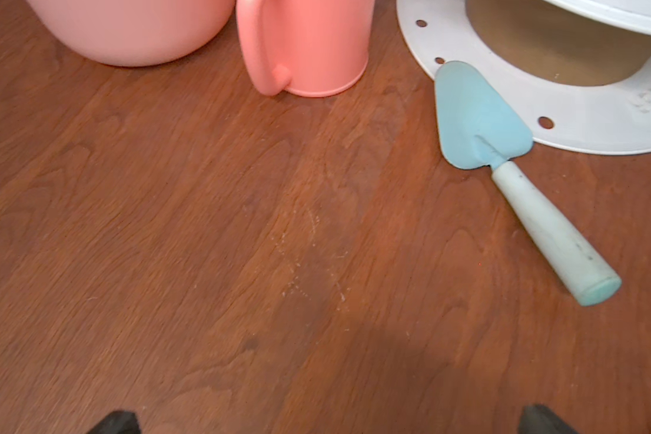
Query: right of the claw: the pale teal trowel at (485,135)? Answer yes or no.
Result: Yes
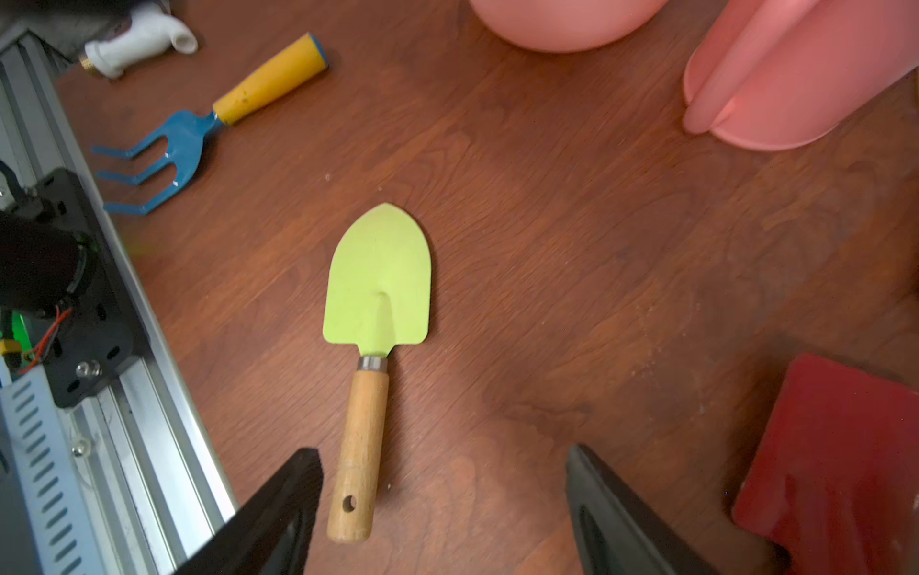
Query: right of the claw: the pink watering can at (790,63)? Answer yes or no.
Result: Yes
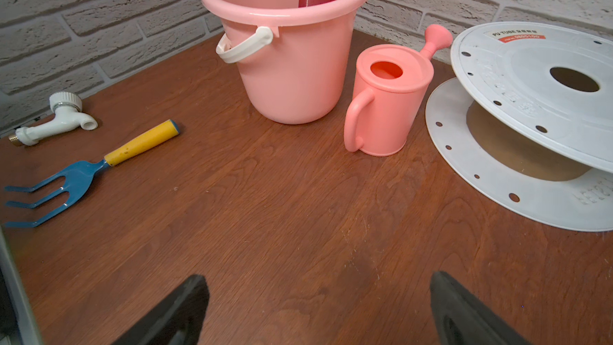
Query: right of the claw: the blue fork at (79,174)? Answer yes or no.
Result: No
